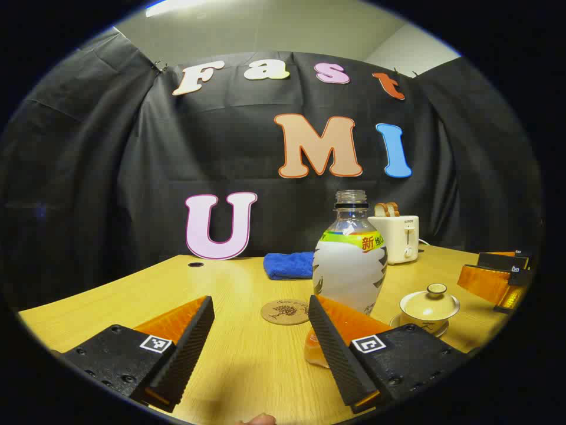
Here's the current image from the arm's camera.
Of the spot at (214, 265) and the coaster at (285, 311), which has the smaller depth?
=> the coaster at (285, 311)
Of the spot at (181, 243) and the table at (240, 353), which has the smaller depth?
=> the table at (240, 353)
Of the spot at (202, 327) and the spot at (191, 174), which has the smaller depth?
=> the spot at (202, 327)
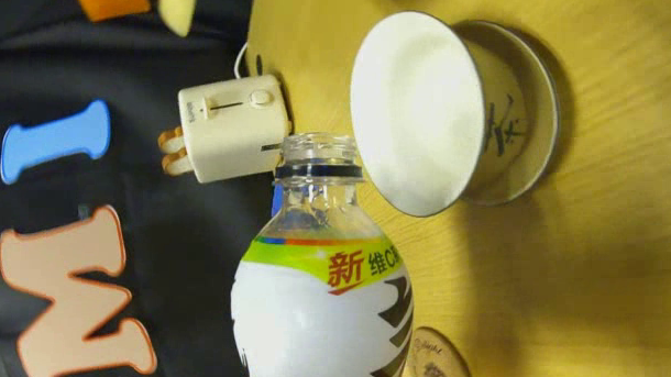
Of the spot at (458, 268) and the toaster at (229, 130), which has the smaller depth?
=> the spot at (458, 268)
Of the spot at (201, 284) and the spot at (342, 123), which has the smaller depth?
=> the spot at (342, 123)
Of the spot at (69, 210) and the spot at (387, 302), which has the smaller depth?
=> the spot at (387, 302)
